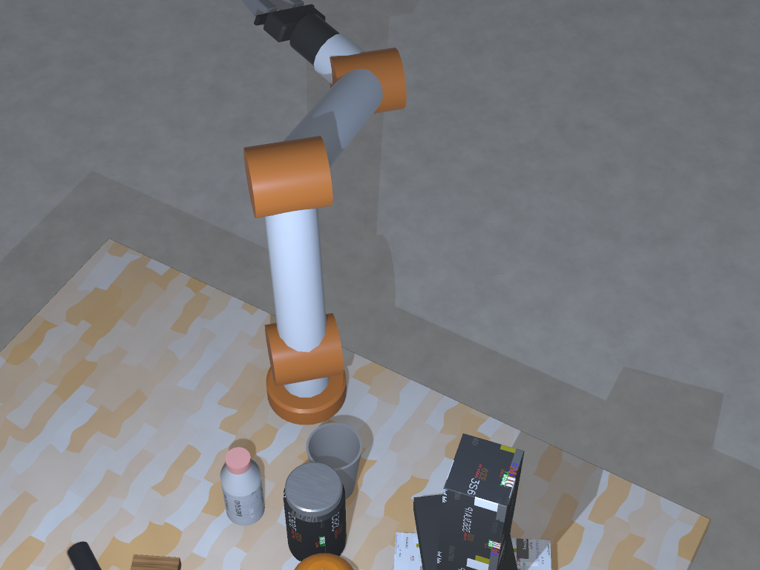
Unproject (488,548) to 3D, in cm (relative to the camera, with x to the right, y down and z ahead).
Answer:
(11.6, 28.1, 134.3)

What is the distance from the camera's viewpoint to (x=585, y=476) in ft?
5.30

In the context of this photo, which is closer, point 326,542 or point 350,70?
point 326,542

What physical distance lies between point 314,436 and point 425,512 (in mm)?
165

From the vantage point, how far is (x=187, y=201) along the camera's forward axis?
9.146 feet

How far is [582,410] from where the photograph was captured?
7.997ft

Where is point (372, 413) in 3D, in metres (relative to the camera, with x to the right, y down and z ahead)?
(-0.010, 0.171, 1.676)

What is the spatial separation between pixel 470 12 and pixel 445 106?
365mm

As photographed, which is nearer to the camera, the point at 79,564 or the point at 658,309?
the point at 79,564

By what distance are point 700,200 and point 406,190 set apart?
2.155 feet

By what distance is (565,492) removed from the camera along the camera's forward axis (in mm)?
1600

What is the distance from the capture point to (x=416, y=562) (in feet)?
4.94

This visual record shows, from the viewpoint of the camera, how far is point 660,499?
159.4 centimetres

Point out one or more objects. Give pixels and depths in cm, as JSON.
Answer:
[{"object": "bottle", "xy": [242, 487], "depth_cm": 150.1}, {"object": "box", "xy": [479, 505], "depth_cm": 128.4}]

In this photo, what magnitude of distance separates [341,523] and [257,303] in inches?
45.80

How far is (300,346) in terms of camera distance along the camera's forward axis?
5.156 feet

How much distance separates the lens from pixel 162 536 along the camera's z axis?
1.56 m

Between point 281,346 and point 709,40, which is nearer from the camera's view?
point 281,346
